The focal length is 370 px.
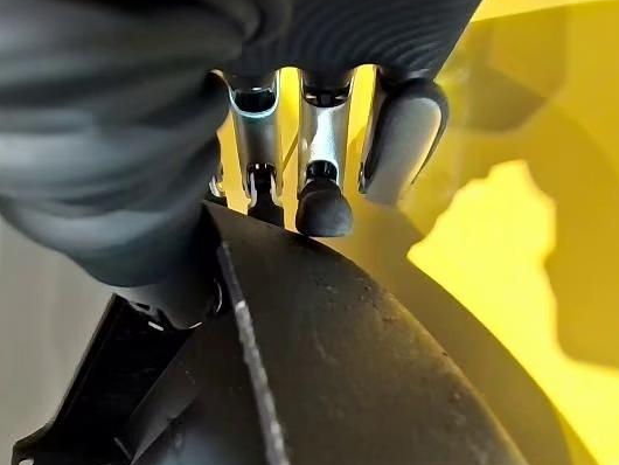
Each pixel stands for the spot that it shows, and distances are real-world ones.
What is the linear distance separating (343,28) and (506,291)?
100mm

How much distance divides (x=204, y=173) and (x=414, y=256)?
103mm

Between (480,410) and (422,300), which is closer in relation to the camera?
(480,410)

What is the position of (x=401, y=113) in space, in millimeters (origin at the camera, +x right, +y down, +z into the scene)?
(22, -29, 92)

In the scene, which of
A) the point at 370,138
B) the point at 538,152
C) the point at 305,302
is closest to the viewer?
the point at 305,302

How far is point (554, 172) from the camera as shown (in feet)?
0.422

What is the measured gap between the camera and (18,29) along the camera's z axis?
38 mm

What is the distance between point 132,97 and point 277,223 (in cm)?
8.6

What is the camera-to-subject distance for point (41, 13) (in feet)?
0.125

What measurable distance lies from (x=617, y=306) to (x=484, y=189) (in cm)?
5.3

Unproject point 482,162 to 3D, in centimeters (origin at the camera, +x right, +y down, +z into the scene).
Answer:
(6.4, -2.5, 13.9)

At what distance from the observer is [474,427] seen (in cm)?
7.2

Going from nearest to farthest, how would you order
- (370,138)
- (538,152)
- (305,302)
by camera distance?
(305,302) → (370,138) → (538,152)

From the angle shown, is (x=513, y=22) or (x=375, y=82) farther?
(x=513, y=22)

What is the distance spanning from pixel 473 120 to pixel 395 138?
6.5 cm

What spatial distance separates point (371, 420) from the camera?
60mm

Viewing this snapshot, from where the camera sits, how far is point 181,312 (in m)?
0.088

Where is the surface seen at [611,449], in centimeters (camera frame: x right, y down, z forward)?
(8.8, 6.3, 10.7)

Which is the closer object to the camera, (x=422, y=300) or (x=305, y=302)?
(x=305, y=302)

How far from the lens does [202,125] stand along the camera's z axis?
59 mm

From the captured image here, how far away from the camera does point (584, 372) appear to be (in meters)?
0.111

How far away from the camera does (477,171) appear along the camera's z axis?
0.139 m

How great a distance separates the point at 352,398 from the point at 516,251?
9.3 centimetres
